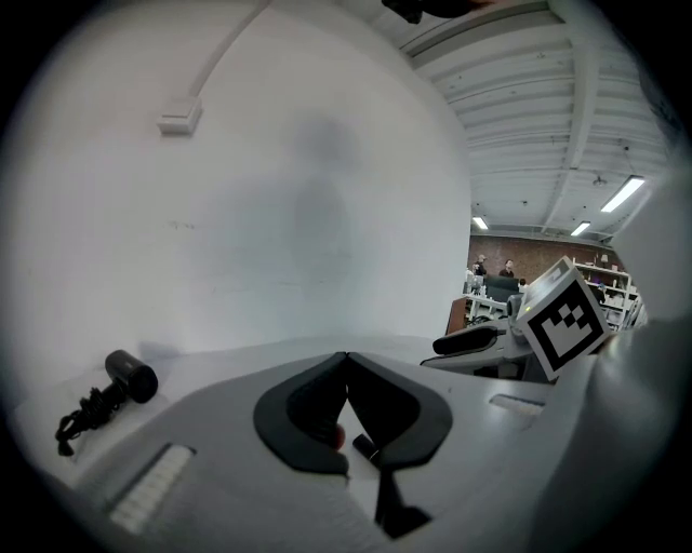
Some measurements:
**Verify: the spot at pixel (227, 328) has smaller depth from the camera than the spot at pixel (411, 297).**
yes

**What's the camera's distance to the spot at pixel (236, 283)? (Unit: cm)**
35.5 cm

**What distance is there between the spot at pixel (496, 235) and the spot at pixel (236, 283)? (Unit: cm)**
591.5 cm

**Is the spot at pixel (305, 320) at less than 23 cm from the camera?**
no

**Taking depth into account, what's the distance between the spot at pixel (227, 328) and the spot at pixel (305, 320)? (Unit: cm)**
22.0 cm

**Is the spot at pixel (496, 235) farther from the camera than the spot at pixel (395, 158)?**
yes

